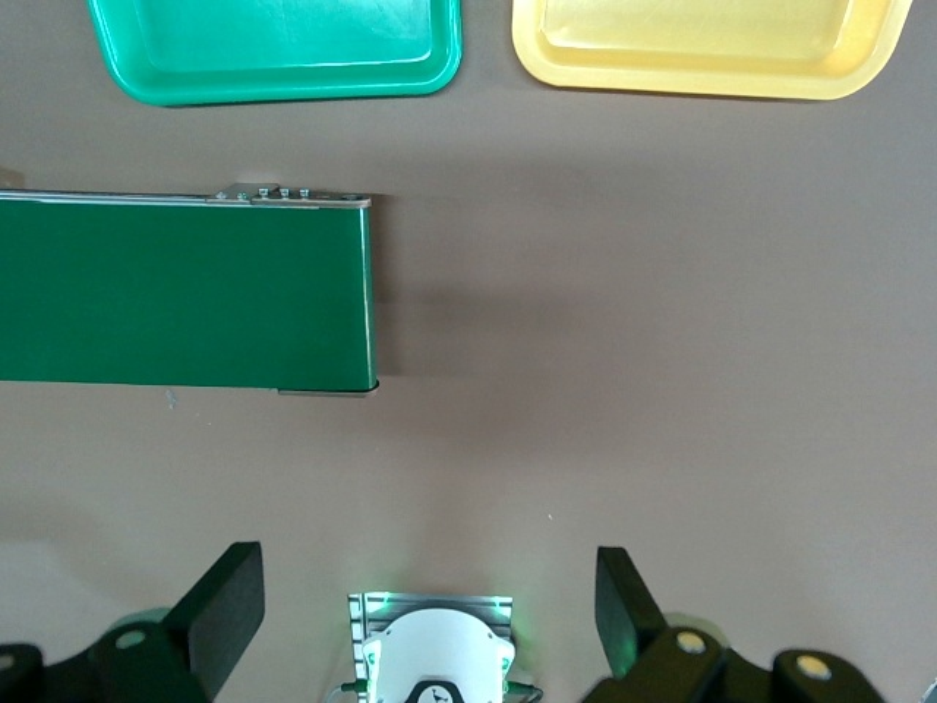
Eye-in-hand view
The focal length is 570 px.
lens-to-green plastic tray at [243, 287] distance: 42cm
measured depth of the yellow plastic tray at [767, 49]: 41cm
